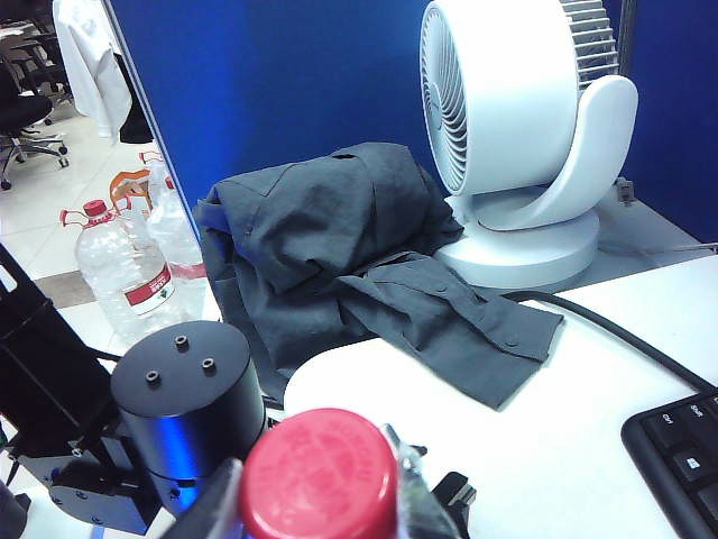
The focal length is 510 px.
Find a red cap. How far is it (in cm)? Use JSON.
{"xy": [320, 474], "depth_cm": 8.7}
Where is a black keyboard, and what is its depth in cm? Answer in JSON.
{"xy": [669, 440], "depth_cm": 32.2}
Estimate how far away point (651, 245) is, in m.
0.60
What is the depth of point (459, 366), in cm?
41.2
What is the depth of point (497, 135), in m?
0.46
